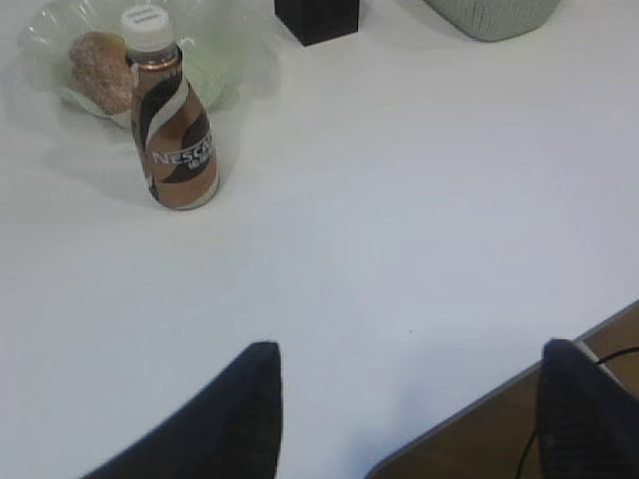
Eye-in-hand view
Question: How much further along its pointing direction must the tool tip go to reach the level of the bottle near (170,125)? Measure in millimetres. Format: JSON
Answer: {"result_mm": 344}

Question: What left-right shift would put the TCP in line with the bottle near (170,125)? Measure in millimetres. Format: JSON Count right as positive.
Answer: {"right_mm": -172}

